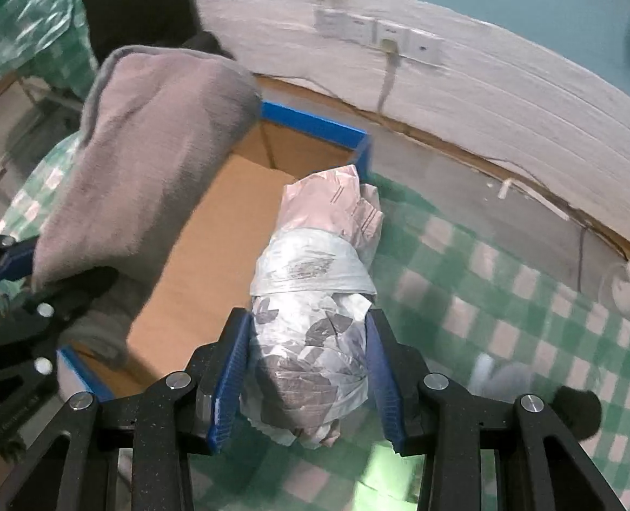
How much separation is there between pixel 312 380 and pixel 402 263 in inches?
9.76

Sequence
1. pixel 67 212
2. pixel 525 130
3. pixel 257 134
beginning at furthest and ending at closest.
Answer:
pixel 525 130 → pixel 257 134 → pixel 67 212

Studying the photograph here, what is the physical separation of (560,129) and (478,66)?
0.825 feet

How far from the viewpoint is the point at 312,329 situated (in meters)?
0.105

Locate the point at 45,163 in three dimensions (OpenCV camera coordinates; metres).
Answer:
(-0.481, -0.155, 0.434)

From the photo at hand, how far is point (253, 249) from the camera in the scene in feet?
1.179

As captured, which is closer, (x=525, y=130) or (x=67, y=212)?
(x=67, y=212)

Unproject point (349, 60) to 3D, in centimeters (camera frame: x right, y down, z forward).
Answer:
(9.6, -53.1, 79.7)

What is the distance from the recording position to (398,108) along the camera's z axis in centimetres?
85.1

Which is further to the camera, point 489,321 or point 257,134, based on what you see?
point 257,134

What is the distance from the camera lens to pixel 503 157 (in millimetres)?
773

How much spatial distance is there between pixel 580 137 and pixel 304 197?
0.800 m

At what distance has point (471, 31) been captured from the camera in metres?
0.540

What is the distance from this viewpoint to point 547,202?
2.511 feet

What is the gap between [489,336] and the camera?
304 millimetres

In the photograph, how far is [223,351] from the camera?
0.090 m

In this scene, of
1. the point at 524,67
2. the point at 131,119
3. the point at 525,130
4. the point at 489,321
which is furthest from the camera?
the point at 525,130

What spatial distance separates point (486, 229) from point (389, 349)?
0.800 meters

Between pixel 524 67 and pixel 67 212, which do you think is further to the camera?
pixel 524 67

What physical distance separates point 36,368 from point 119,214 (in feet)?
0.264

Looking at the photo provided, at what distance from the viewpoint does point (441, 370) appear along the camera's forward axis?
0.964 feet

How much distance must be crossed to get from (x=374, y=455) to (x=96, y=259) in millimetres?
260

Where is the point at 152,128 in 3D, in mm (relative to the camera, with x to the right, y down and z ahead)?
(-84, -64, 149)
